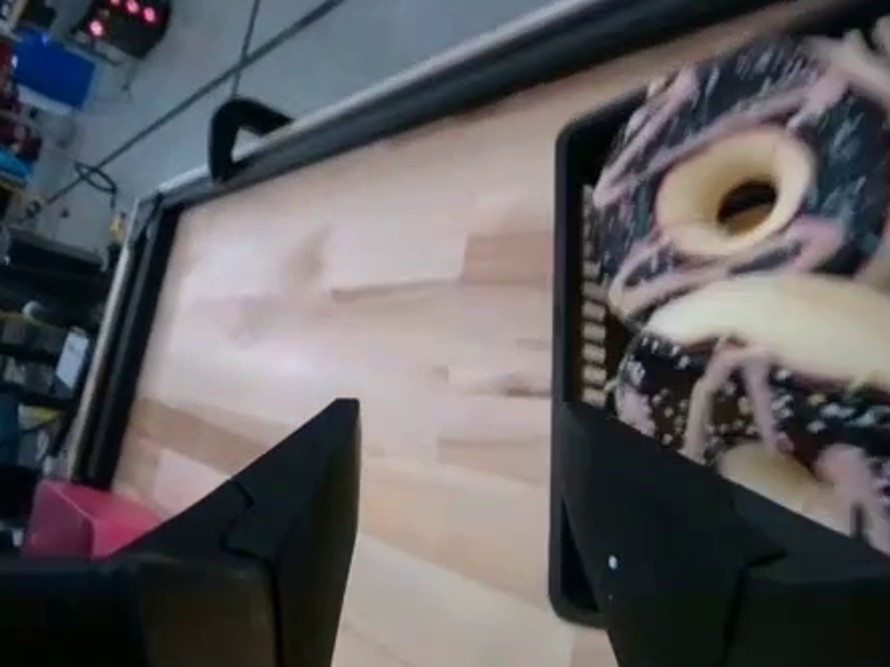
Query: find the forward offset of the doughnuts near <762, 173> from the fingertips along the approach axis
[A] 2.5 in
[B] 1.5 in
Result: A
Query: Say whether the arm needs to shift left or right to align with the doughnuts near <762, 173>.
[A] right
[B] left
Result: A
